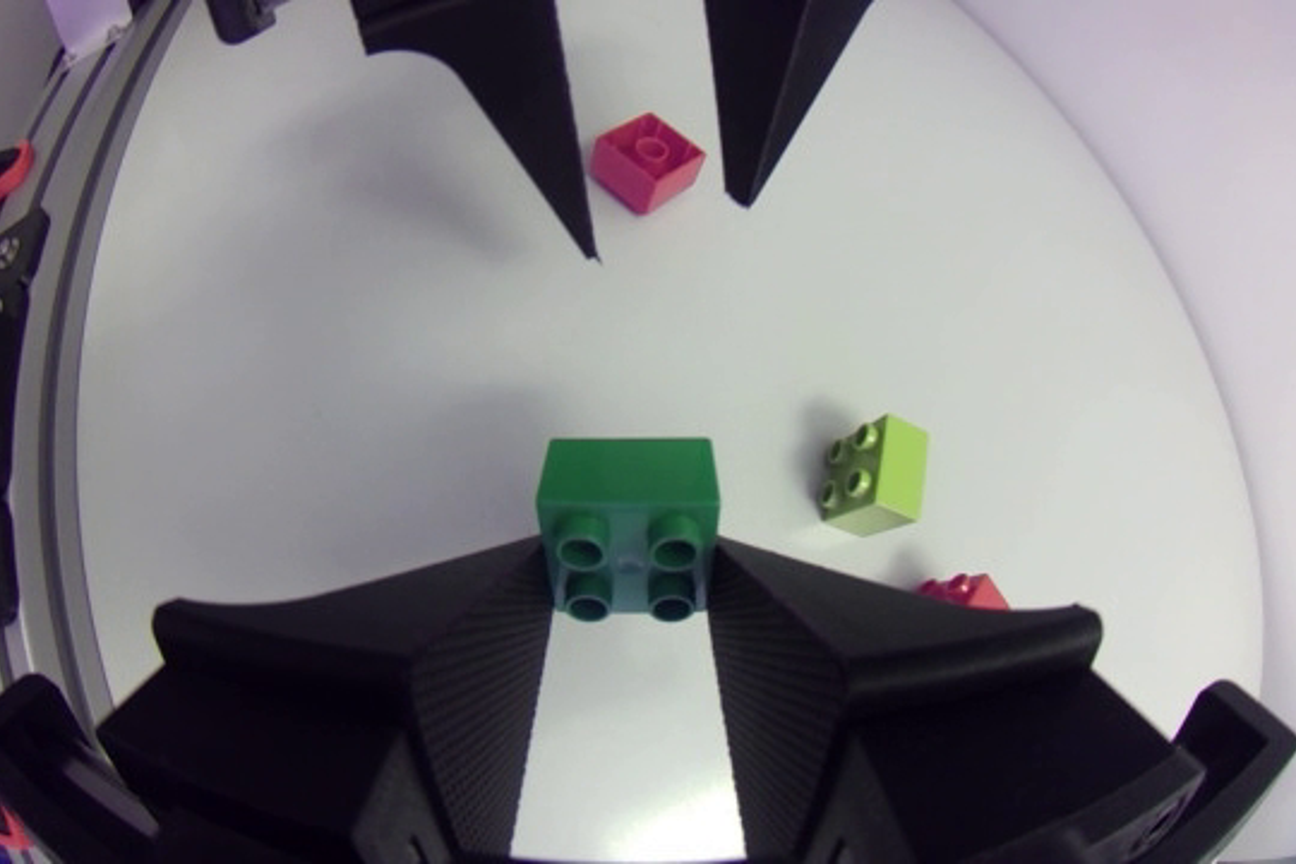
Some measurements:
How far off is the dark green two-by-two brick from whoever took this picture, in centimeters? 10.0 cm
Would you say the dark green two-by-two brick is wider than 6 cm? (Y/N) N
